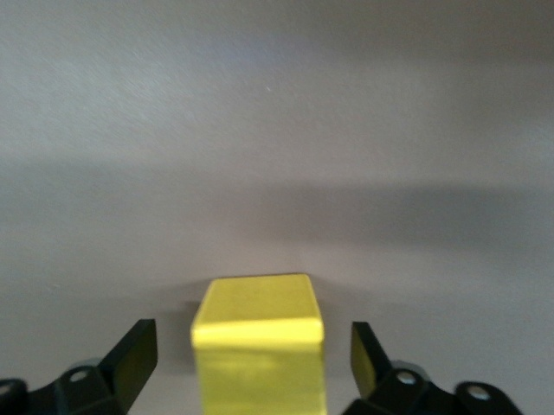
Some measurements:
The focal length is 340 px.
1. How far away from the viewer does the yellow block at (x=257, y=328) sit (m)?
Roughly 0.128 metres.
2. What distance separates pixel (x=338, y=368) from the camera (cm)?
Roughly 18.4 centimetres.
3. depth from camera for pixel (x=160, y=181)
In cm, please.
Roughly 16.3 centimetres.
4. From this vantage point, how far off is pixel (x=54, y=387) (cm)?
Roughly 10.2 centimetres.
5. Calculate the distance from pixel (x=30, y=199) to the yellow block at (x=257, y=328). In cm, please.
Roughly 12.9 centimetres.
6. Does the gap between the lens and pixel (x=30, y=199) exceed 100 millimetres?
Yes.
